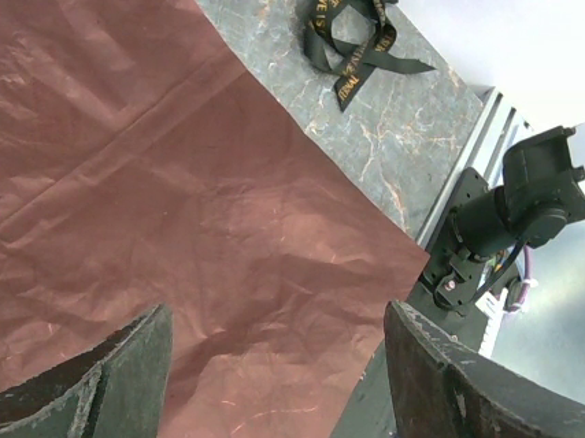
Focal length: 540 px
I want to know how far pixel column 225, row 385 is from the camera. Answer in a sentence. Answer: From the viewpoint of this photo, pixel column 225, row 385 is 36.6 centimeters away.
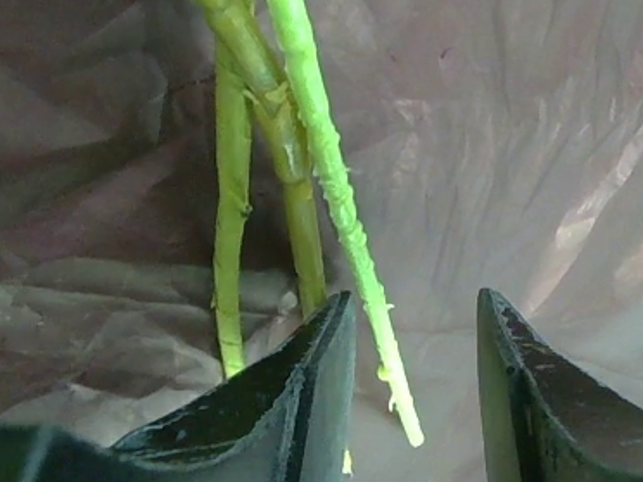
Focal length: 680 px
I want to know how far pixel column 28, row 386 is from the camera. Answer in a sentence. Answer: From the viewpoint of this photo, pixel column 28, row 386 is 11.7 centimeters away.
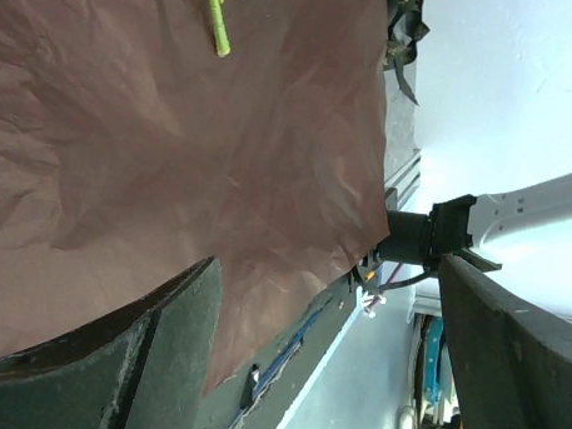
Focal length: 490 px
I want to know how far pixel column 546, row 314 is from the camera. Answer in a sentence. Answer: From the viewpoint of this photo, pixel column 546, row 314 is 9.0 centimeters away.
